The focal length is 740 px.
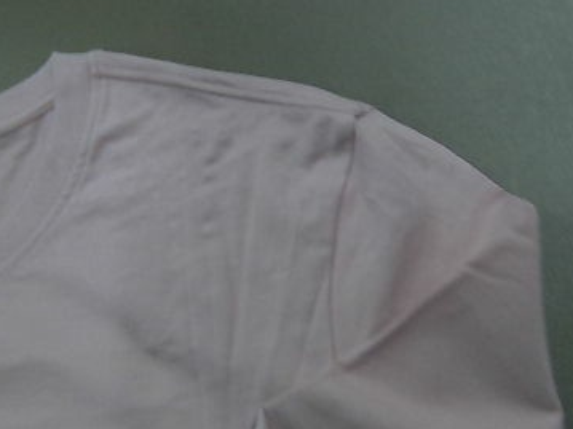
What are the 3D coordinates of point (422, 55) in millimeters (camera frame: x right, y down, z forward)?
(56, -66, 304)

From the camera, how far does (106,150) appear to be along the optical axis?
332 millimetres

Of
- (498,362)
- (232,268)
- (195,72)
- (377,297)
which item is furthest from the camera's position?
(195,72)

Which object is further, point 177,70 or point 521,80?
point 177,70

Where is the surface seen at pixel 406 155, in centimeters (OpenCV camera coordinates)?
(4.7, -2.3, 28.6)

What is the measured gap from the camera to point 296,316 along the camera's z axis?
27.8 centimetres

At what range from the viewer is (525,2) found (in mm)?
297

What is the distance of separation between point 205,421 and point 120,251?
0.081 meters

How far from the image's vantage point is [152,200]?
0.316 m

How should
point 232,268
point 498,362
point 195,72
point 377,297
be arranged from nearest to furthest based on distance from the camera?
point 498,362, point 377,297, point 232,268, point 195,72

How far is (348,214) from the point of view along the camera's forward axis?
11.26 inches

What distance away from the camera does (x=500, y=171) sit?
27.5 centimetres

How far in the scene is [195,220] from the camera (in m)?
0.306

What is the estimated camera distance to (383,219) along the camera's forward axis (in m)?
0.280

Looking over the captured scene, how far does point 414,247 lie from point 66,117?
172 millimetres

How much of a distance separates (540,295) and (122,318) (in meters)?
0.162

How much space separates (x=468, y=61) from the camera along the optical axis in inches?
11.64

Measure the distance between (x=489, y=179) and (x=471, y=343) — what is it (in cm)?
6.6

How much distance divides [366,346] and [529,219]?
74 millimetres

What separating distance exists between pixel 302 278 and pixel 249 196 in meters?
0.043

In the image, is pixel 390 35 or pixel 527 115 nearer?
pixel 527 115

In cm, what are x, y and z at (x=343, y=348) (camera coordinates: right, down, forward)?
(2.1, 4.9, 26.7)

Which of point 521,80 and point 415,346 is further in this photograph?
point 521,80
